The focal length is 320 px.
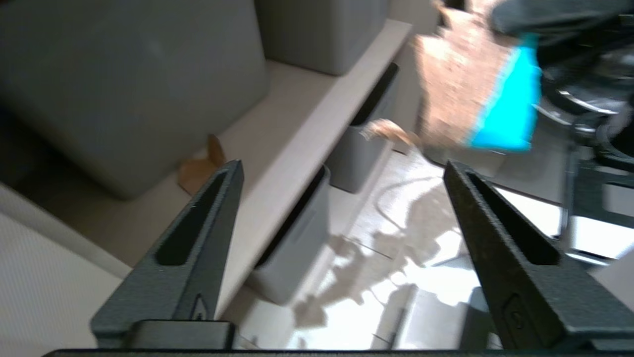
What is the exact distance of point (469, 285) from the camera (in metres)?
0.59

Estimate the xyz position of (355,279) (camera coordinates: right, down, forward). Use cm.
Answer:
(10.3, 25.9, 86.7)

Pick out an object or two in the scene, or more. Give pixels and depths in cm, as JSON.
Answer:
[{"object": "grey tub", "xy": [129, 85], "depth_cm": 39.7}]

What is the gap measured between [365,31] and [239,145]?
1.155 feet

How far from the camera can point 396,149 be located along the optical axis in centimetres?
109.2

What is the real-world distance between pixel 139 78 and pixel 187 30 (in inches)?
3.53

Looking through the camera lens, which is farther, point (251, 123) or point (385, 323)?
point (385, 323)

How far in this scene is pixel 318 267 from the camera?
2.815ft

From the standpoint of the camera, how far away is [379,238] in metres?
0.93

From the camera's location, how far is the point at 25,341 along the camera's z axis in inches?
7.36

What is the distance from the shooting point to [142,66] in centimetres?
39.8

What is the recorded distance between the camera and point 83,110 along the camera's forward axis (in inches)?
14.59

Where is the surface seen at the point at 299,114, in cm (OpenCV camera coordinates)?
(-3.3, -12.9, 60.6)

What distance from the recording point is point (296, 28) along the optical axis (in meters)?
0.57

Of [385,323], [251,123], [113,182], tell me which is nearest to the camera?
[113,182]

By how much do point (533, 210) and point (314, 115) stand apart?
763 mm

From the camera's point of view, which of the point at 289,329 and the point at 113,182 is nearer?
the point at 113,182

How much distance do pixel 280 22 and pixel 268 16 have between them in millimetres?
26
